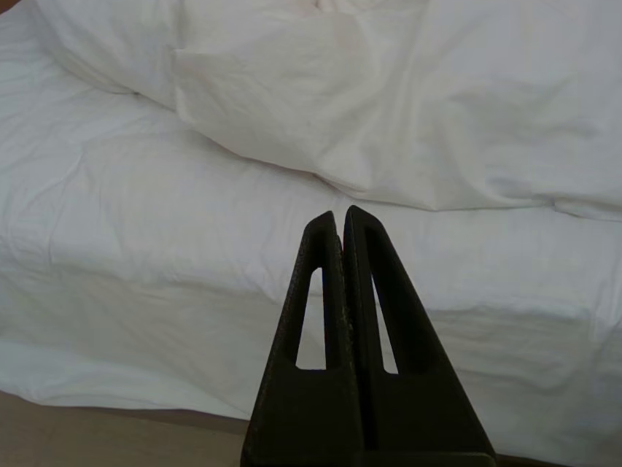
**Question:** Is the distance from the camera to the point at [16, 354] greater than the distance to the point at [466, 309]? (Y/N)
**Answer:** Y

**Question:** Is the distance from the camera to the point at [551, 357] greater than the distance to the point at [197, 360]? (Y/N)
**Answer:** N

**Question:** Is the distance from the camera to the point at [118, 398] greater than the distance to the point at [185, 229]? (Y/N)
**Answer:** Y

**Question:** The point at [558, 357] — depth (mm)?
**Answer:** Maybe 438mm.

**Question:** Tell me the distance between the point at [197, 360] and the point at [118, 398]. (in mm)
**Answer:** About 153mm apart.

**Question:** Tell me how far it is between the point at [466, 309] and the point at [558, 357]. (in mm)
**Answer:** Around 99mm, point to point.

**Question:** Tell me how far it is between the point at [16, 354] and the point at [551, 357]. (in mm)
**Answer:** About 641mm apart.

